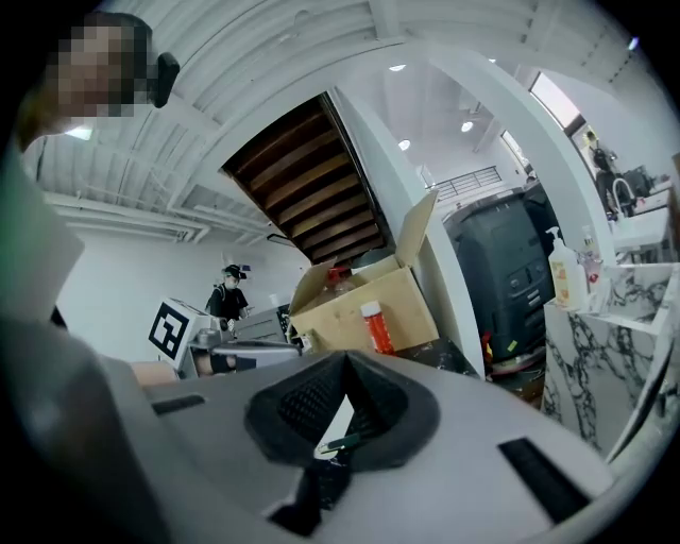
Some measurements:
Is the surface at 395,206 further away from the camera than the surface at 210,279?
No.
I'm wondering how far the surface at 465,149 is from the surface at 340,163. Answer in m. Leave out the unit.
6.45
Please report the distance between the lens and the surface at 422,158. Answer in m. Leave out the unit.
4.97
